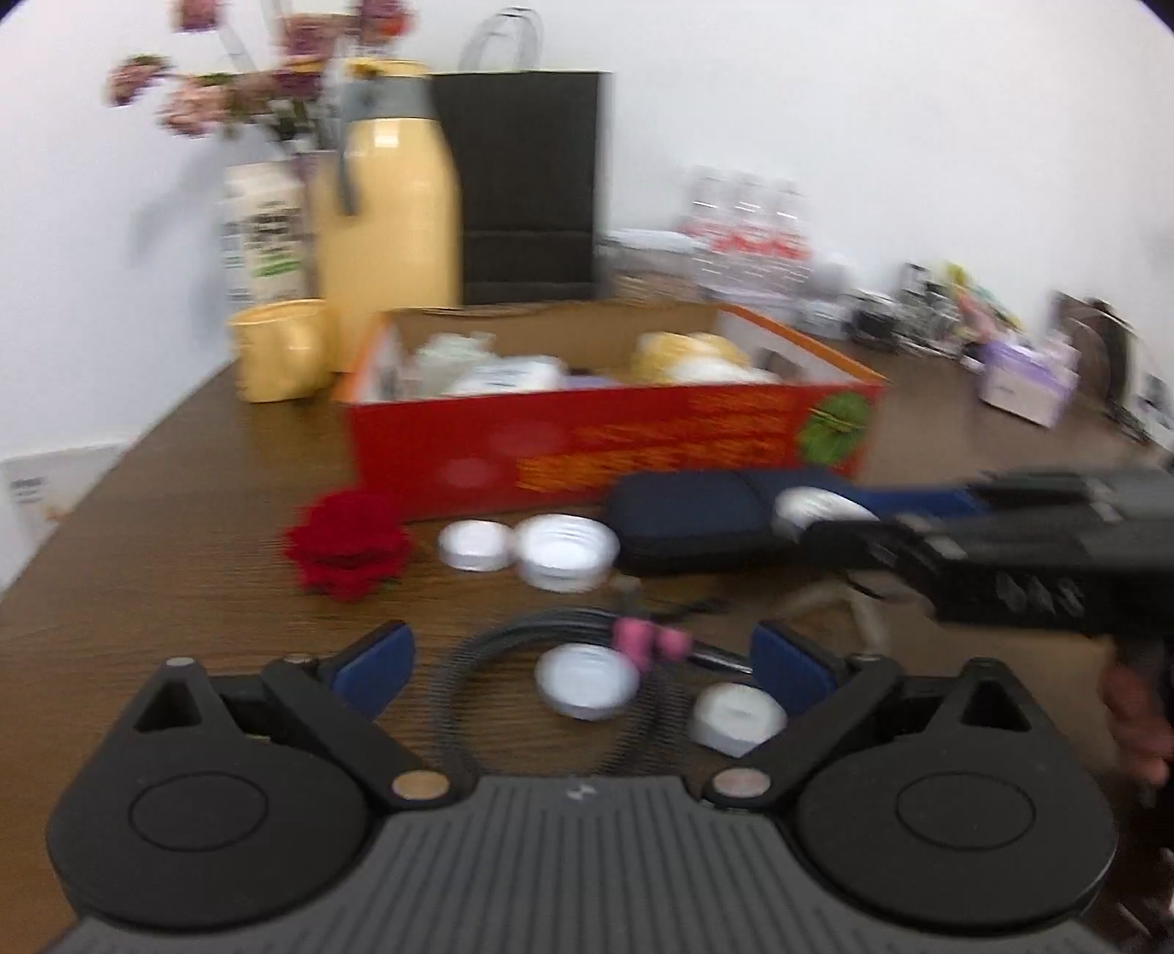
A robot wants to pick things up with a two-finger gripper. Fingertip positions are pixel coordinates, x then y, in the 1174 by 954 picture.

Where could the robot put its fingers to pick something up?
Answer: [[274, 556], [435, 564]]

